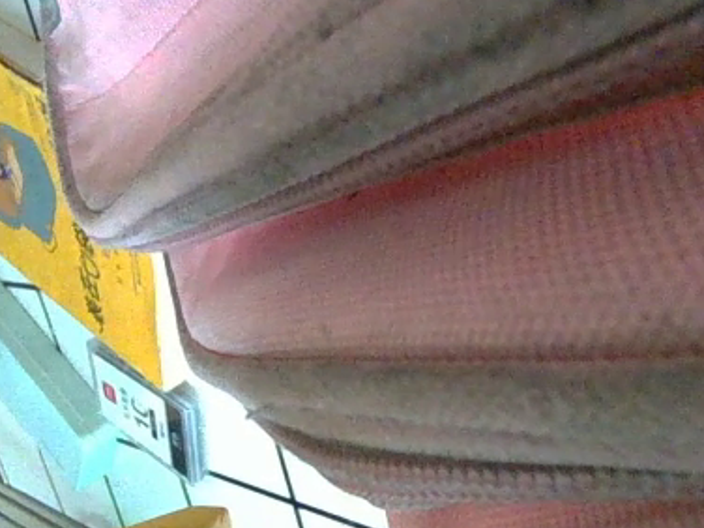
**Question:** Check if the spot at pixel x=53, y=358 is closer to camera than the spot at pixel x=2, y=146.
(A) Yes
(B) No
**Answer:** B

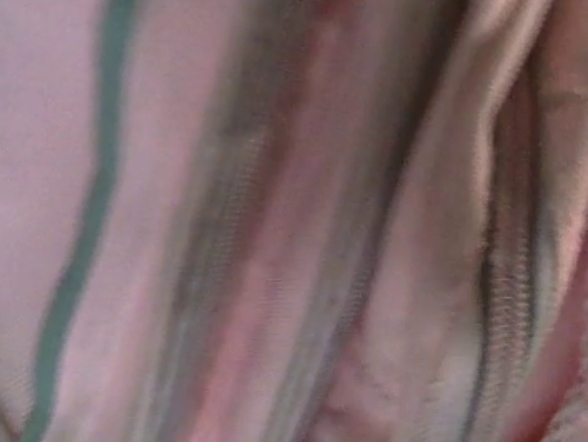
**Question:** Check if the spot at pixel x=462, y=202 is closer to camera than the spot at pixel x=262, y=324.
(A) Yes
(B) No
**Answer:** A

